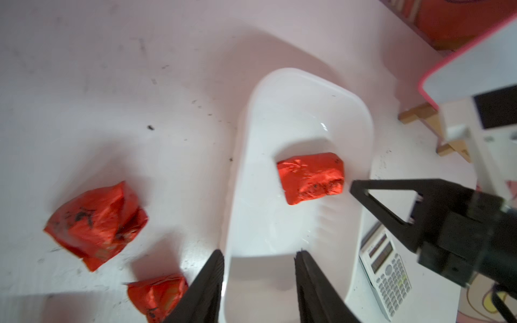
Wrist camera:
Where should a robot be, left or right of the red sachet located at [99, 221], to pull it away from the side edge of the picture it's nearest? Right
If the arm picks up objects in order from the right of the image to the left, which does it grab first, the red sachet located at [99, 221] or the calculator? The calculator
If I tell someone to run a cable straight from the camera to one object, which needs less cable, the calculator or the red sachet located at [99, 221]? The red sachet
